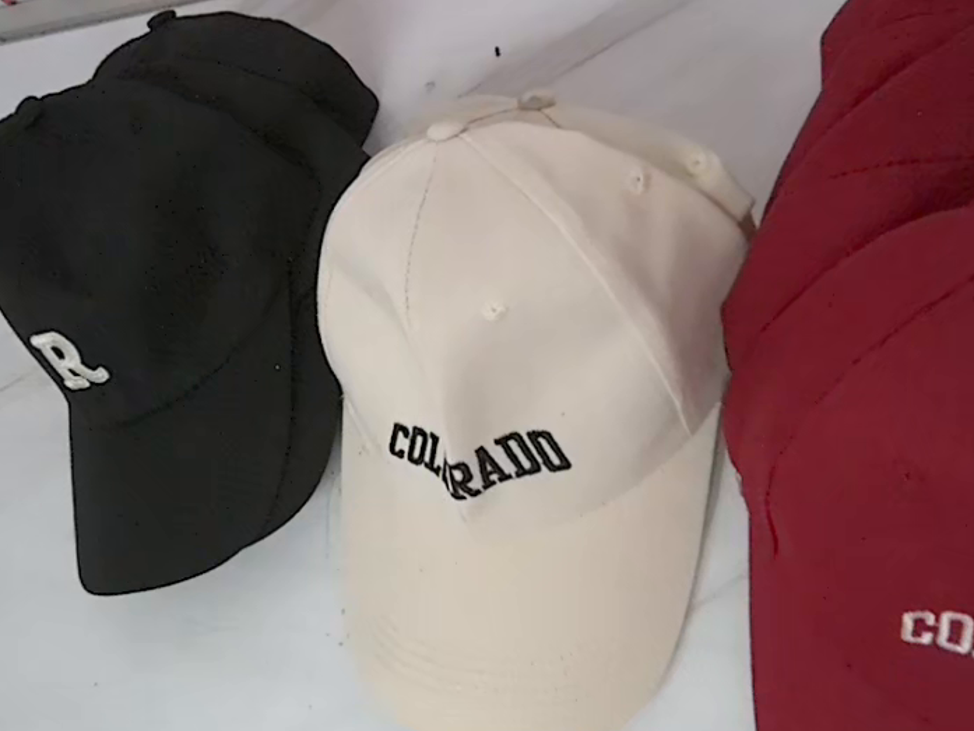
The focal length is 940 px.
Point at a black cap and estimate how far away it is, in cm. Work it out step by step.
Pixel: (155, 189)
Edges: (130, 43), (286, 520)
Apparent size = √((286 - 130)² + (520 - 43)²) = 502 px
Real size ≈ 23.4 cm
Depth = focal length · real size / apparent size = 940 · 23.4 / 502 = 43.8 cm
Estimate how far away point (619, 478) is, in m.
0.36
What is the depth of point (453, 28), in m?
0.49
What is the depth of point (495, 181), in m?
0.32
